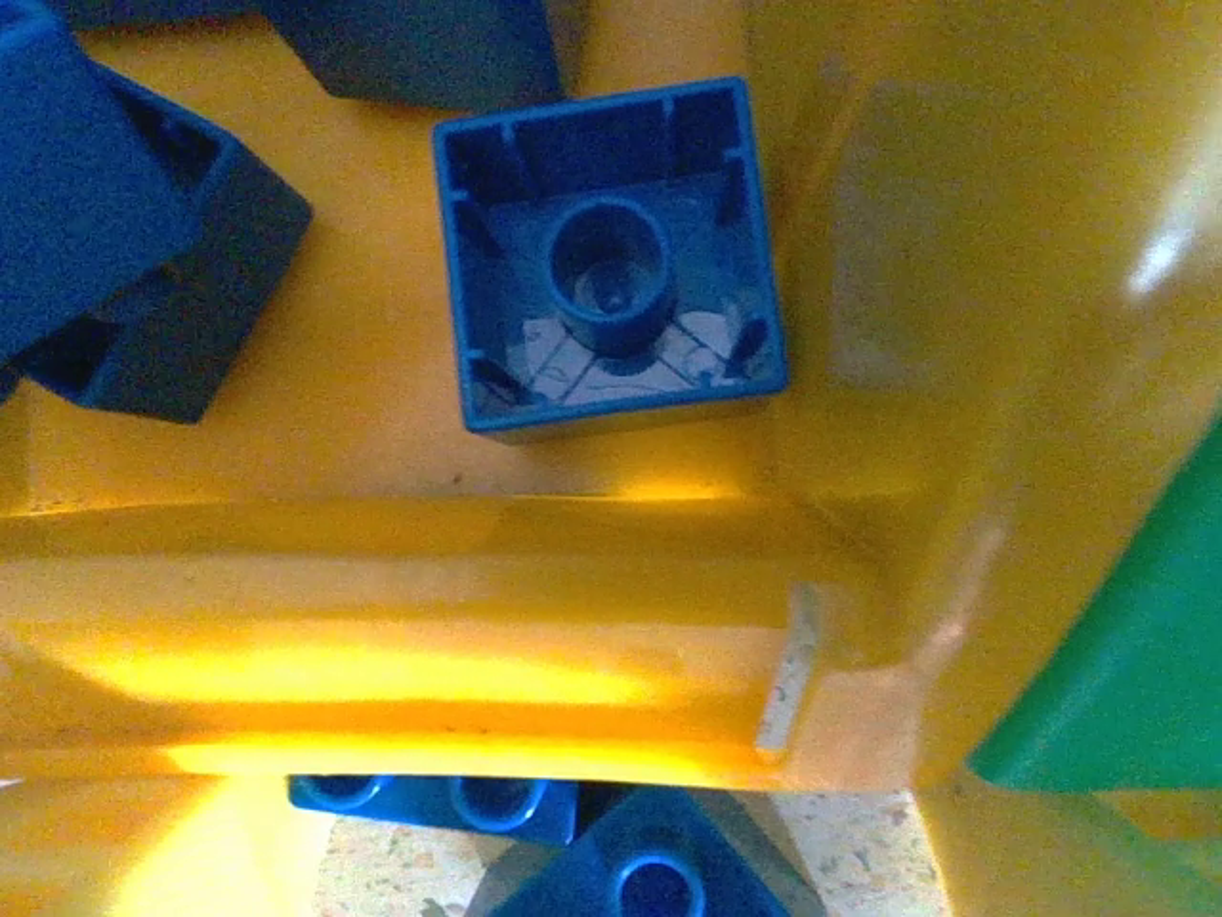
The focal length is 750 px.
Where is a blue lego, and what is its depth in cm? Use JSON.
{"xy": [613, 287], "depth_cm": 8.5}
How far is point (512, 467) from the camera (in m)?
0.09
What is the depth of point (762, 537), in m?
0.06
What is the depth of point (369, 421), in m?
0.09
